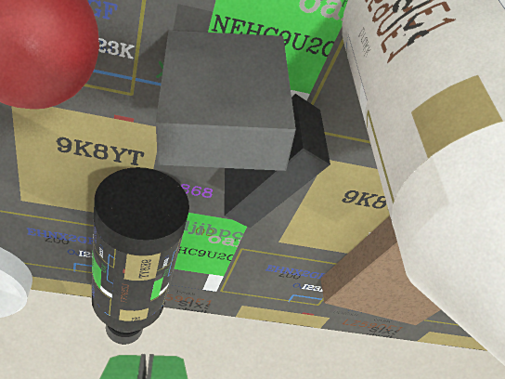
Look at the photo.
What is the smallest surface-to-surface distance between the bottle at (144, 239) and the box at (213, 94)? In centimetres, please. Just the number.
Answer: 7
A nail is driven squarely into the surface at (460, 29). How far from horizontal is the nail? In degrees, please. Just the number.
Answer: 0
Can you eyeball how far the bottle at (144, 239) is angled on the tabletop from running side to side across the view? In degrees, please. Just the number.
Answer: 75
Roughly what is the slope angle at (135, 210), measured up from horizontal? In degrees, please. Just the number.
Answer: 90
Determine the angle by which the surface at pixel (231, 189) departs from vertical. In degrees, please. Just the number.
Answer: 0
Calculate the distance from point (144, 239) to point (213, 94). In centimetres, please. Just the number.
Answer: 10
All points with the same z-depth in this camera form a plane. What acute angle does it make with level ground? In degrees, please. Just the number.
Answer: 47
